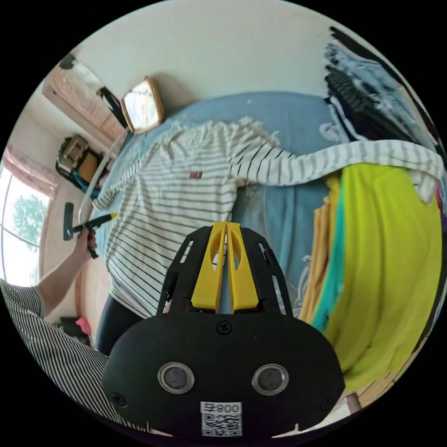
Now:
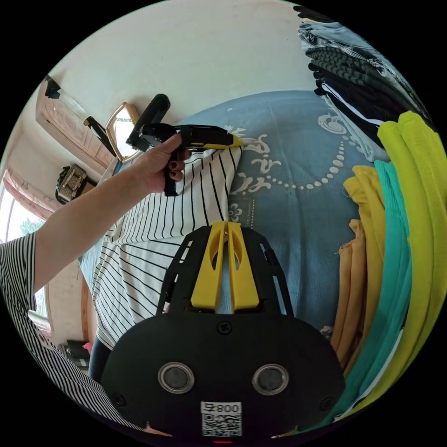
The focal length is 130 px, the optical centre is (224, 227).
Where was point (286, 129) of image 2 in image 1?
[293, 130]
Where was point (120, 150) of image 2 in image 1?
[132, 121]
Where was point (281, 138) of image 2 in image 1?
[289, 137]
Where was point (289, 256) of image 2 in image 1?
[286, 212]
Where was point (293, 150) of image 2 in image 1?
[296, 148]
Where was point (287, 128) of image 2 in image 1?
[294, 130]
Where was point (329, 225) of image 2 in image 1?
[311, 198]
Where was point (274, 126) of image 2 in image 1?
[285, 126]
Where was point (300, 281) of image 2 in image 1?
[292, 226]
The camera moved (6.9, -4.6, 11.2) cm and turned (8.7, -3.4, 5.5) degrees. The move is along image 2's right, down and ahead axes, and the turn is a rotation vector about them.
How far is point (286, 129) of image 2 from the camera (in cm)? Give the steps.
Match in image 1: (293, 130)
Lens distortion: too large to triangulate
Estimated depth ≈ 25.4 cm
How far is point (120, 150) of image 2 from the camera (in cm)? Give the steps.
Match in image 1: (132, 121)
Lens distortion: too large to triangulate
Estimated depth ≈ 74.4 cm
